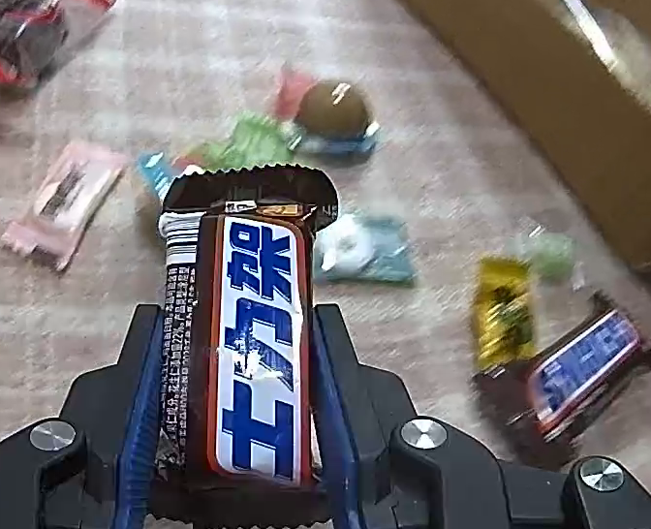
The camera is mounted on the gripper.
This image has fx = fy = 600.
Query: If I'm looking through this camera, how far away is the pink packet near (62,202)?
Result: approximately 16.8 cm
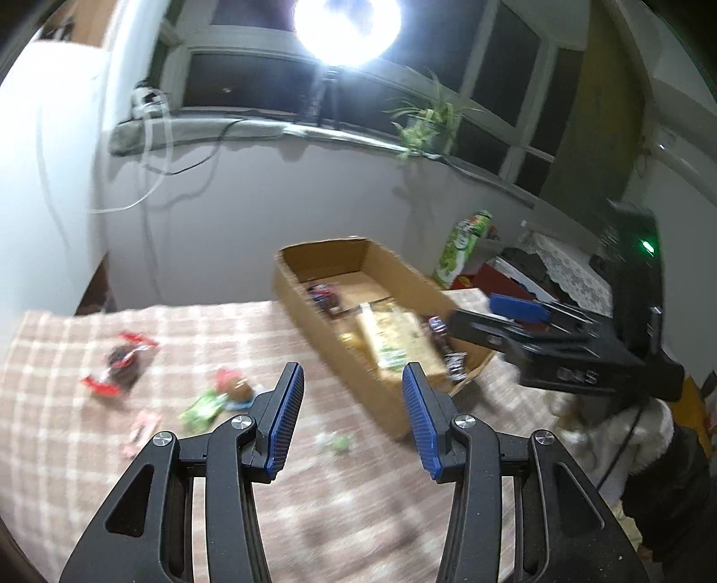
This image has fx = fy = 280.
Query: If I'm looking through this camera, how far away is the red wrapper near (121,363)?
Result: approximately 17.9 cm
